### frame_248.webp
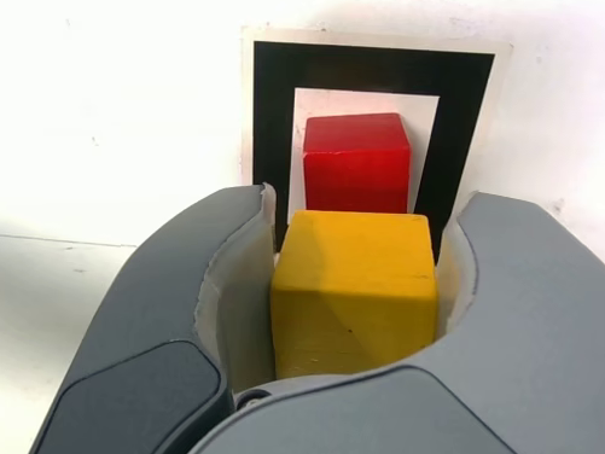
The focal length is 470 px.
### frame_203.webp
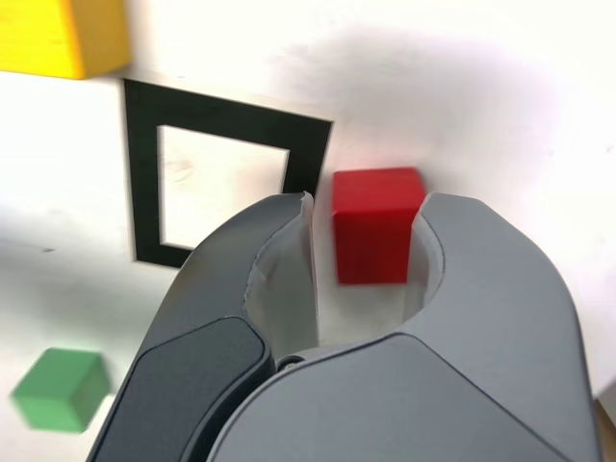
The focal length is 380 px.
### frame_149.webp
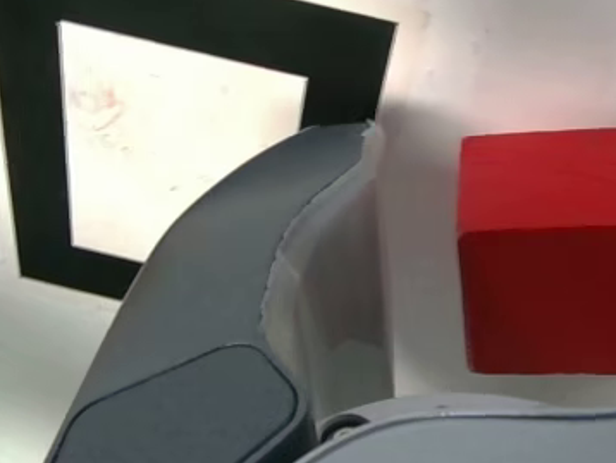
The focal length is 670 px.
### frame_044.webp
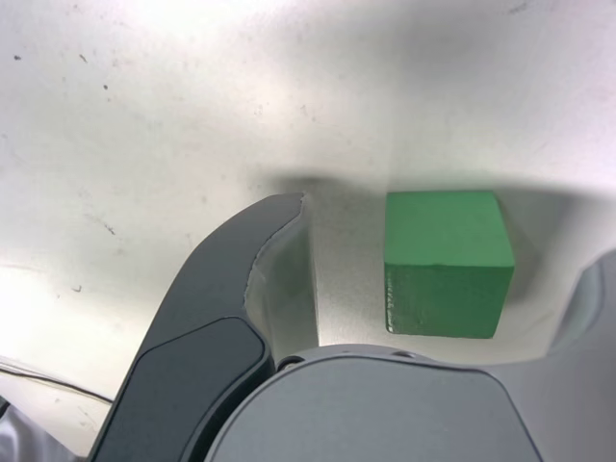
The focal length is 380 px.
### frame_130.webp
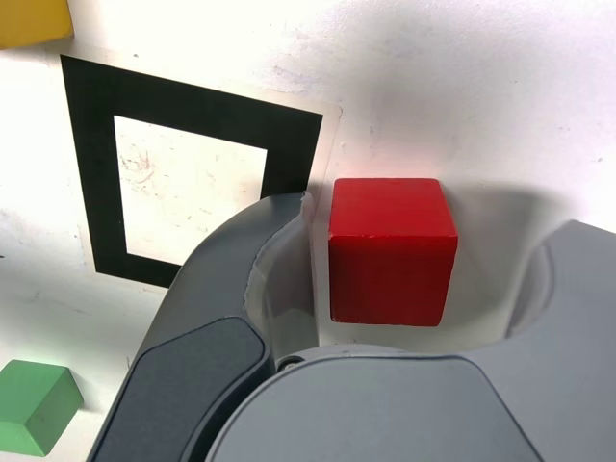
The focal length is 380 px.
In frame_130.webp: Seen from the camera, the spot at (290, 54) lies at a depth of 12.5 cm.
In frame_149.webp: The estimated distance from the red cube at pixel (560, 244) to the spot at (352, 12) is 6.9 cm.
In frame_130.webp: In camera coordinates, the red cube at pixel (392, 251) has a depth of 11.1 cm.
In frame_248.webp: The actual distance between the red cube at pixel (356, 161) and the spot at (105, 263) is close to 16.3 cm.
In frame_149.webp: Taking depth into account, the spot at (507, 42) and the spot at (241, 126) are 6.8 cm apart.
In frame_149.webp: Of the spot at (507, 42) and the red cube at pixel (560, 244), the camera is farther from the spot at (507, 42).
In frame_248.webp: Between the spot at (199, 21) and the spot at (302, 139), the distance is 6.6 cm.
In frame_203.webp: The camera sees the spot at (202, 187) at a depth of 19.3 cm.
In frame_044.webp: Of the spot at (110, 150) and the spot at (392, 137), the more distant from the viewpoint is the spot at (110, 150).
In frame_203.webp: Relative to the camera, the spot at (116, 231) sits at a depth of 21.2 cm.
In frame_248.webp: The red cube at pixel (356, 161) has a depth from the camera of 17.4 cm.
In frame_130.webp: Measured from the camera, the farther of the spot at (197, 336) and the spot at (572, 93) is the spot at (572, 93).
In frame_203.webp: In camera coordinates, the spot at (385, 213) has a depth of 13.7 cm.
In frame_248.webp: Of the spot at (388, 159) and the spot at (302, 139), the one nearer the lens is the spot at (388, 159).
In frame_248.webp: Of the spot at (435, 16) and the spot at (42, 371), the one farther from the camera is the spot at (42, 371).
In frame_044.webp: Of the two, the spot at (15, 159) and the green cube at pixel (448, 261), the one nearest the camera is the green cube at pixel (448, 261).
